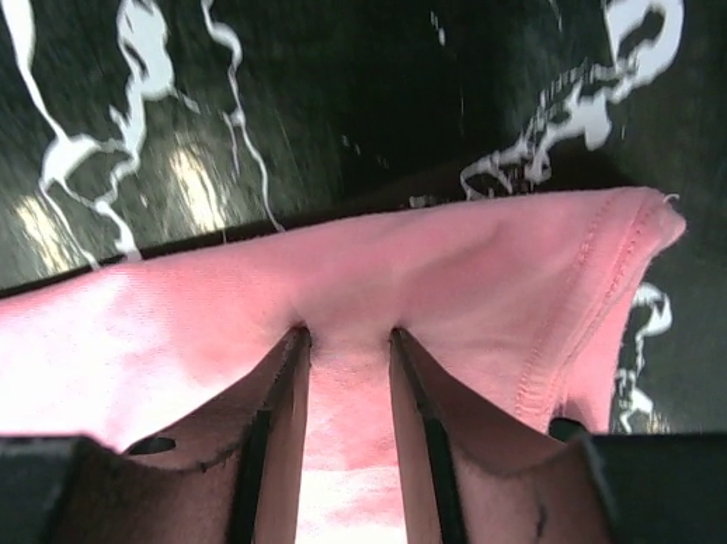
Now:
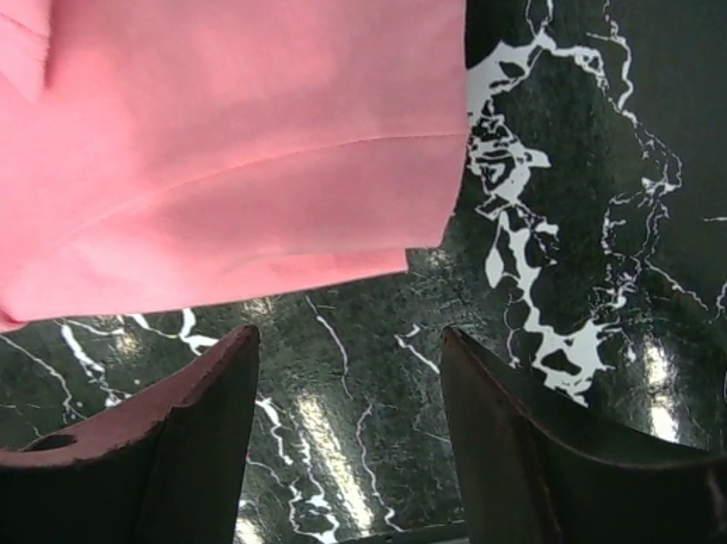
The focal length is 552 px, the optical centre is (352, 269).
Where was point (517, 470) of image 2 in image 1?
on the gripper
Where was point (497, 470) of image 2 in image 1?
on the gripper
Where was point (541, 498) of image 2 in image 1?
on the gripper
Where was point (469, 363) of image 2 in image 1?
on the gripper
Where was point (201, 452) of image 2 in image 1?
on the gripper
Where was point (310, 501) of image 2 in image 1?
out of view
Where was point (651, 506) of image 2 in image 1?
on the gripper
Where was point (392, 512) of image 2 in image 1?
out of view
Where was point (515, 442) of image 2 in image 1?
on the gripper
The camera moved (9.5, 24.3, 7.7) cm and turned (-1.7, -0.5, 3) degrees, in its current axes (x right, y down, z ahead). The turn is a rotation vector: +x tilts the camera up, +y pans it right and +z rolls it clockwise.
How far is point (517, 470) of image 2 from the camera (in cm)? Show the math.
In image 1: it moves with the camera, so can't triangulate
Depth ~ 8.2 cm
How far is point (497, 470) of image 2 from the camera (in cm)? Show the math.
In image 1: it moves with the camera, so can't triangulate
Depth ~ 9.3 cm
